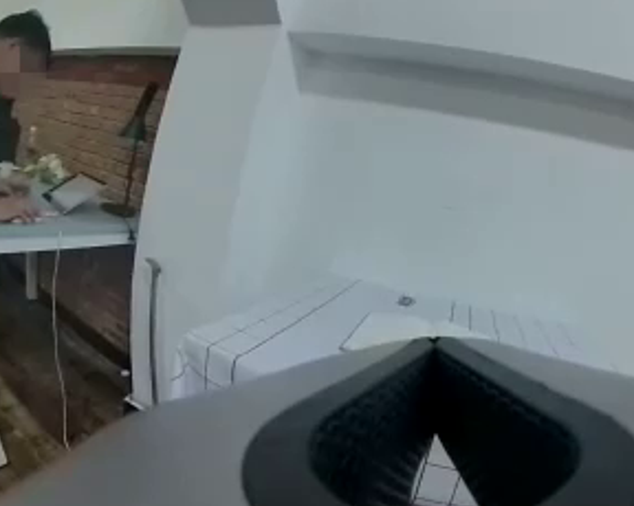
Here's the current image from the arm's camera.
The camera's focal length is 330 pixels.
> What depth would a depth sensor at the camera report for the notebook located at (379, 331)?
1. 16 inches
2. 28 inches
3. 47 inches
2
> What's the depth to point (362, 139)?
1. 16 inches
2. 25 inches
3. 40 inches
3
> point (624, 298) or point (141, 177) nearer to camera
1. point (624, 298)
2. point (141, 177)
1
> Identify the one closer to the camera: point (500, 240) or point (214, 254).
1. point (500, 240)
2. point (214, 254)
1
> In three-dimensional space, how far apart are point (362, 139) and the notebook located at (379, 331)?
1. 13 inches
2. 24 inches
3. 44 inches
2
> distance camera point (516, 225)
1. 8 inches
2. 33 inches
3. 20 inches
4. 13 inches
2
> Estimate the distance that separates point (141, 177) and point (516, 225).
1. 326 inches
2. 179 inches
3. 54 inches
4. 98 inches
3
